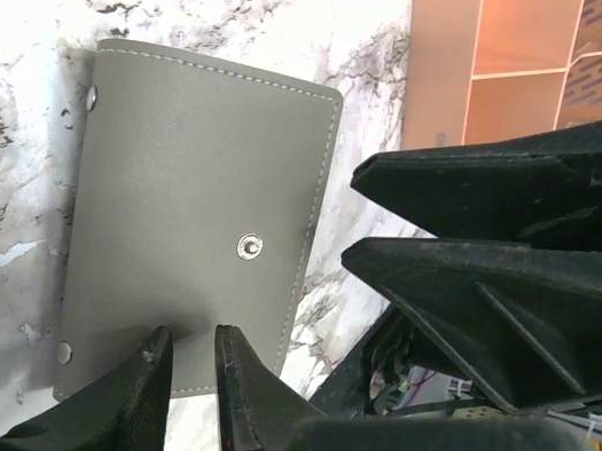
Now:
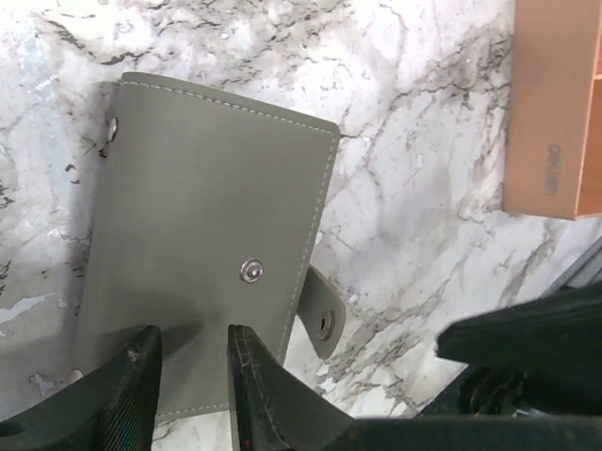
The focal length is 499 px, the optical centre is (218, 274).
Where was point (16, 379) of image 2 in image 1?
[7, 328]
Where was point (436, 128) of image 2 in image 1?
[354, 111]
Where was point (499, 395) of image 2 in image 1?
[391, 354]
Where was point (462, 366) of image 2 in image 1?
[365, 329]
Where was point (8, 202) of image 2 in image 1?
[8, 141]
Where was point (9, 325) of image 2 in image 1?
[3, 271]
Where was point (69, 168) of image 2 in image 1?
[64, 113]
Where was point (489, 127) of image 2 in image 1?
[390, 115]
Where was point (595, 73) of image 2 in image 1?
[472, 74]
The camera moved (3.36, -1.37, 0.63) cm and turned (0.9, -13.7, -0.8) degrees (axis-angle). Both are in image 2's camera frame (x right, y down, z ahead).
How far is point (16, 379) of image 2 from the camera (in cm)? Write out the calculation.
In image 1: (7, 328)
Lens distortion: small
With the camera's turn undone = (7, 328) rotated by (-0.9, 13.7, 0.8) degrees = (136, 330)
Parallax in x = 136 - 16 = 120 px
Pixels from centre = 136 - 218 = -82 px
Depth = (focal length × move right - pixels from centre × move ahead) / parallax = (499 × 3.36 - (-82) × 0.63) / 120 = (1676.64 - (-51.66)) / 120 = 1728.3 / 120 = 14.4 cm
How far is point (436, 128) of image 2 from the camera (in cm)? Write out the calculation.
In image 1: (354, 111)
Lens distortion: small
With the camera's turn undone = (354, 111) rotated by (-0.9, 13.7, 0.8) degrees = (495, 106)
Parallax in x = 495 - 436 = 59 px
Pixels from centre = 495 - 218 = 277 px
Depth = (focal length × move right - pixels from centre × move ahead) / parallax = (499 × 3.36 - 277 × 0.63) / 59 = (1676.64 - 174.51) / 59 = 1502.13 / 59 = 25.5 cm
